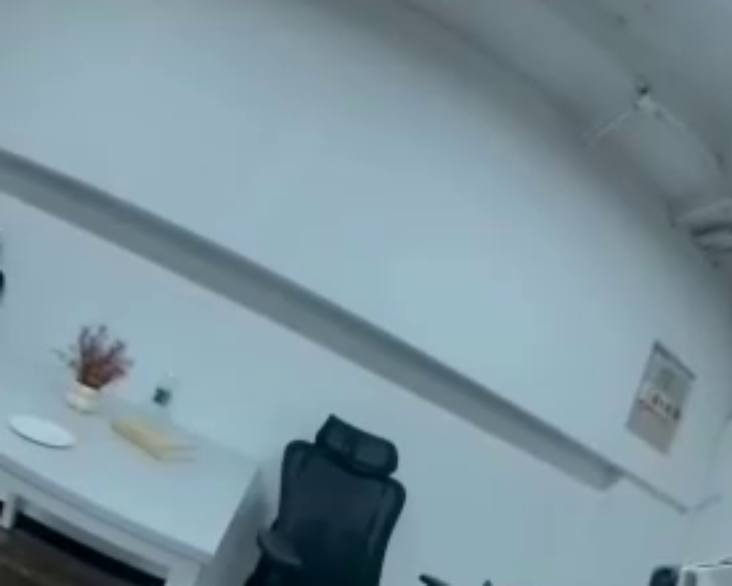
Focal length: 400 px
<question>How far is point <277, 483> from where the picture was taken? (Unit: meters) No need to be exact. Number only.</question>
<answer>1.54</answer>
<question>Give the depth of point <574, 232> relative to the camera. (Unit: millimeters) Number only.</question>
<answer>1954</answer>
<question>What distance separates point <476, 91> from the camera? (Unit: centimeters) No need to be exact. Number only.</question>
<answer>202</answer>
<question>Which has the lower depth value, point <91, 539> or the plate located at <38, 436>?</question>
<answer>plate located at <38, 436></answer>
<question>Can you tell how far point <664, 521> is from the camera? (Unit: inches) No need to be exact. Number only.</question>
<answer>72</answer>
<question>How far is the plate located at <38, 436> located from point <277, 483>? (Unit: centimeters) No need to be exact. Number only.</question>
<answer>104</answer>
